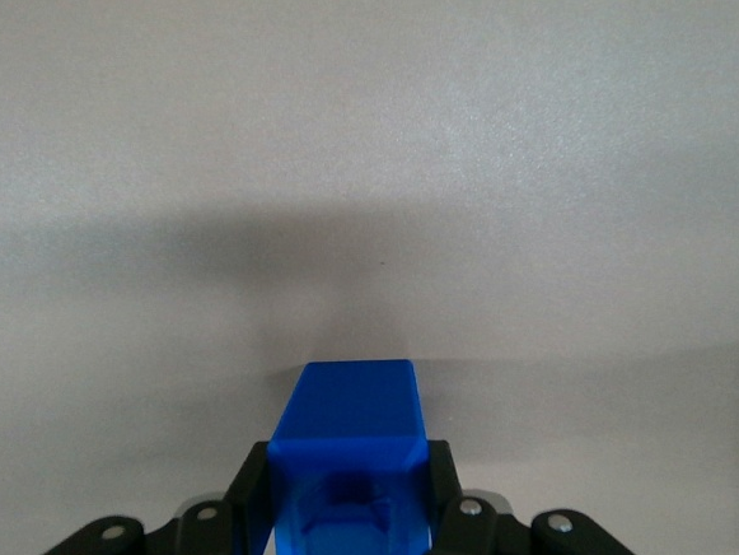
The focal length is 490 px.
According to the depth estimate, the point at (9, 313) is 8 inches from the camera.
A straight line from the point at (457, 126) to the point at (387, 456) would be 5 inches long.
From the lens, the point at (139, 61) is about 7 inches away.
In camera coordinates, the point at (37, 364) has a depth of 8 inches.
